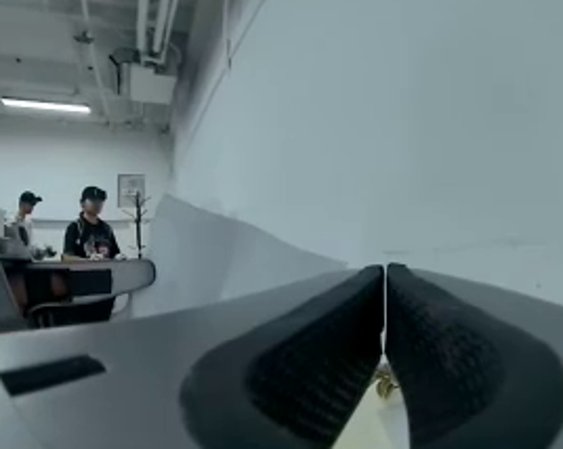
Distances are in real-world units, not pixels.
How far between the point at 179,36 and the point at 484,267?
3.725 meters

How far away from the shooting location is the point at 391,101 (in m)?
0.558

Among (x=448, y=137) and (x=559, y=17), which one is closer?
(x=559, y=17)

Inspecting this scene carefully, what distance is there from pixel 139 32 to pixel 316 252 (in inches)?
96.66

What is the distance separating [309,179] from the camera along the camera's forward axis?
916 millimetres

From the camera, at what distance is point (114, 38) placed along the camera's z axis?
9.895ft

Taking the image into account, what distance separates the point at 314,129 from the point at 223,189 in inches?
45.08

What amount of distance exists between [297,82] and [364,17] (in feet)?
1.221

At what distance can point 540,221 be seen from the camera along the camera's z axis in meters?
0.329

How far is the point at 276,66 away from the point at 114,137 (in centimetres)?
472.3

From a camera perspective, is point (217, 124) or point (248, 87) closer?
point (248, 87)

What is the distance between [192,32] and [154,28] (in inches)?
26.77

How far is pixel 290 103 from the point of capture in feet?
3.275

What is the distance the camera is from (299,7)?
90.9 cm

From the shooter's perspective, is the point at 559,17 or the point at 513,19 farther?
the point at 513,19

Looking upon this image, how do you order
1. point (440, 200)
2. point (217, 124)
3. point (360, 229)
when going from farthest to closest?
point (217, 124) → point (360, 229) → point (440, 200)

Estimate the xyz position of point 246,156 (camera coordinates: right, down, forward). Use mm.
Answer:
(-163, -299, 1471)

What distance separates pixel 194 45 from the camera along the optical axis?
2.944 meters

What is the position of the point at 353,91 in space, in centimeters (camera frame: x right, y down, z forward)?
(15.6, -29.8, 66.9)

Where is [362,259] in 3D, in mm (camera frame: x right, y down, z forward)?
(174, 82, 721)

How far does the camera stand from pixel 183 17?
2.937 meters

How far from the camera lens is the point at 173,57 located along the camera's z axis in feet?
10.078

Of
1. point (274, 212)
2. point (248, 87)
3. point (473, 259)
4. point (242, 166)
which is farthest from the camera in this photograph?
point (242, 166)
